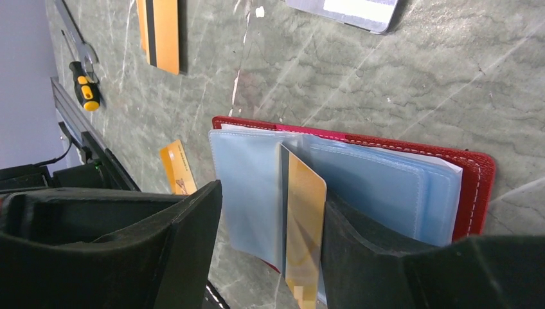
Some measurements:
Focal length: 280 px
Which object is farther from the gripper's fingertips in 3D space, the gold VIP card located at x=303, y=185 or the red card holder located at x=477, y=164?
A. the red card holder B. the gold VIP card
A
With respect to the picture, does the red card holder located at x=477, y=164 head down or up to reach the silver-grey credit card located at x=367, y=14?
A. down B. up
B
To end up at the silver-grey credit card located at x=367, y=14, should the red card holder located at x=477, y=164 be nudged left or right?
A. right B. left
B
